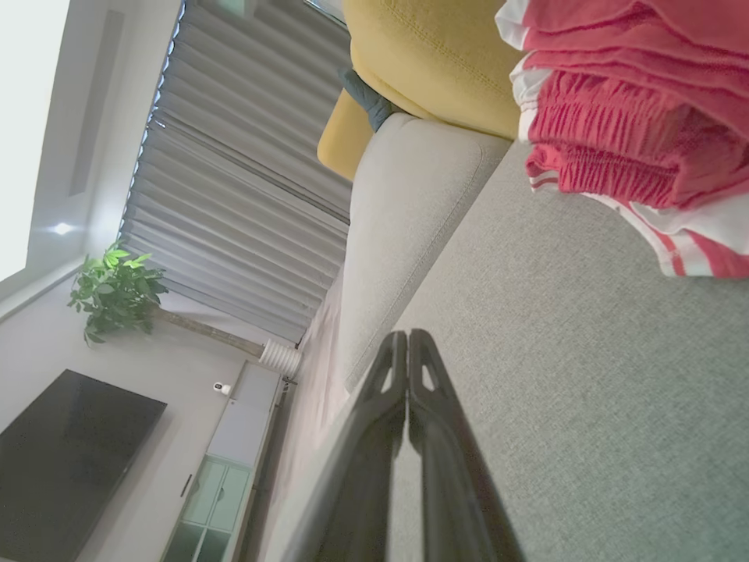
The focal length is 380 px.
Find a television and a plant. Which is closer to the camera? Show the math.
Television: at (36, 453), depth: about 214.3 cm
Plant: at (114, 289), depth: about 309.5 cm
Comparison: 214.3 < 309.5
Answer: television
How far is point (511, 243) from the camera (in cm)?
29.3
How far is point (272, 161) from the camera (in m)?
3.580
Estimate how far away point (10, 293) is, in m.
2.905
